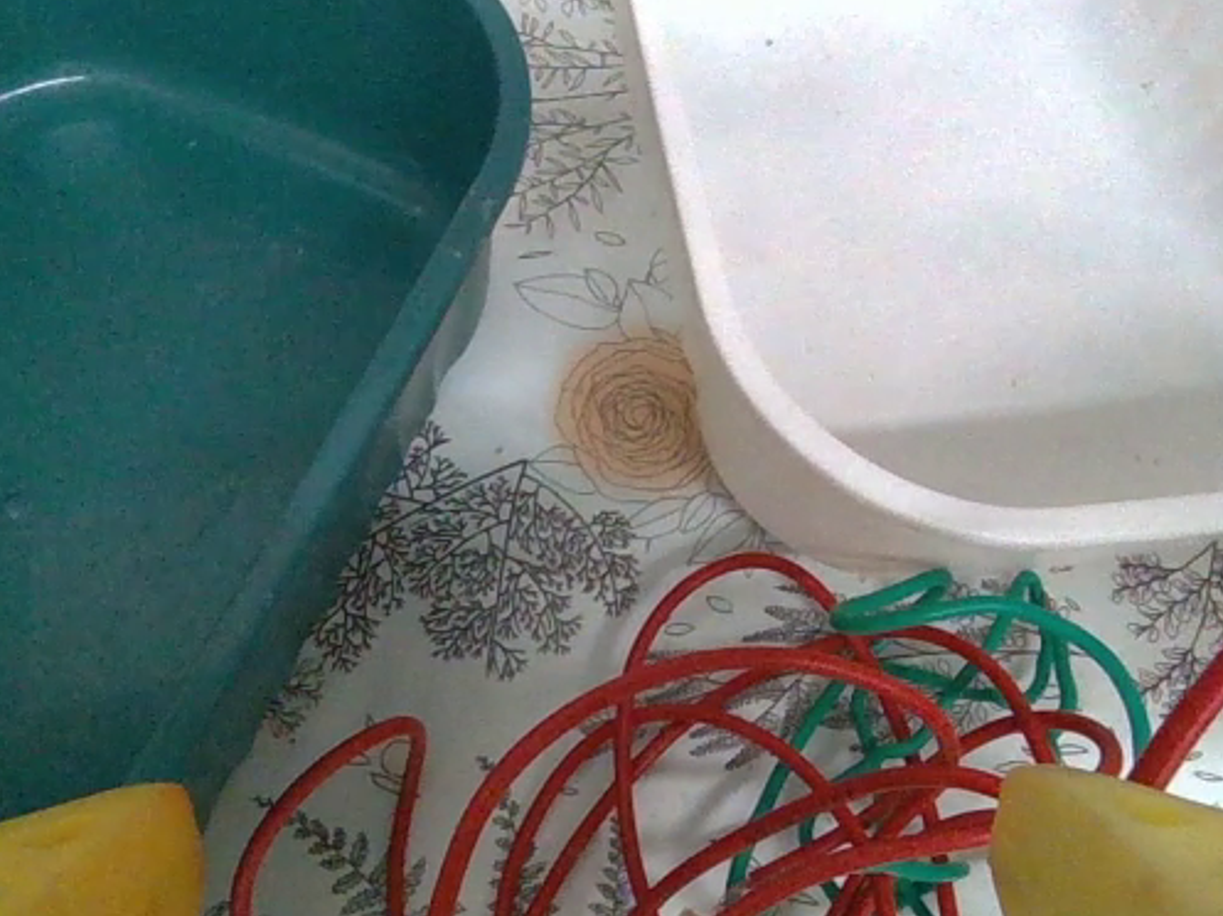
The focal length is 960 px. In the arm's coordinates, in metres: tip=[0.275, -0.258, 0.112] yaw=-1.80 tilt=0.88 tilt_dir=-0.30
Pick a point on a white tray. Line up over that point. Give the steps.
White tray: pixel (1007, 141)
Where the gripper would land: (554, 862)
Error right in the image ≈ 0.118 m
Error up in the image ≈ 0.172 m
Image right, in the arm's axes = (cos(yaw), sin(yaw)) = (cos(-1.80), sin(-1.80)) = (-0.227, -0.974)
Image up, in the arm's axes = (-sin(yaw), cos(yaw)) = (0.974, -0.227)
Move = error right × image right + error up × image up = 0.118 × (-0.227, -0.974) + 0.172 × (0.974, -0.227) = (0.141, -0.154) m
Target = tip + move = (0.275, -0.258) + (0.141, -0.154) = (0.416, -0.412) m
Distance to move = √(0.141² + (-0.154)²) = 0.209 m
Lined up to begin with (within 0.02 m)? 0.209 ≥ 0.02, so no
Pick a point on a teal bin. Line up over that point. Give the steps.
Teal bin: pixel (151, 158)
Where the gripper would land: (554, 862)
Error right in the image ≈ -0.099 m
Error up in the image ≈ 0.160 m
Image right, in the arm's axes = (cos(yaw), sin(yaw)) = (cos(-1.80), sin(-1.80)) = (-0.227, -0.974)
Image up, in the arm's axes = (-sin(yaw), cos(yaw)) = (0.974, -0.227)
Move = error right × image right + error up × image up = -0.099 × (-0.227, -0.974) + 0.160 × (0.974, -0.227) = (0.178, 0.060) m
Target = tip + move = (0.275, -0.258) + (0.178, 0.060) = (0.453, -0.198) m
Distance to move = √(0.178² + 0.060²) = 0.188 m
Lined up to begin with (within 0.02 m)? 0.188 ≥ 0.02, so no
